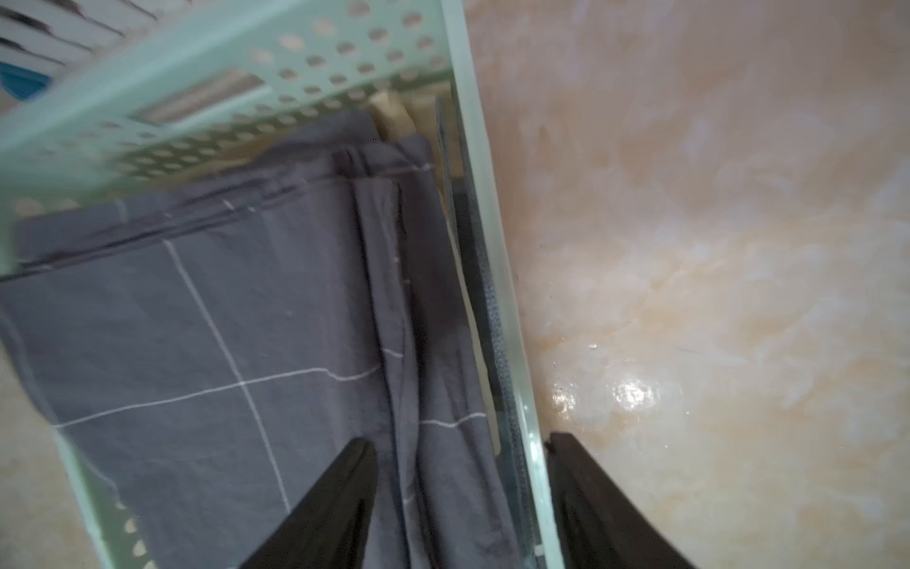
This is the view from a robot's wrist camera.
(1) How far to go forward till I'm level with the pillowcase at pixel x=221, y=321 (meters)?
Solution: 0.049 m
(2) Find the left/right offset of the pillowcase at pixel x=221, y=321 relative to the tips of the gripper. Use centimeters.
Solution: 9.9 cm left
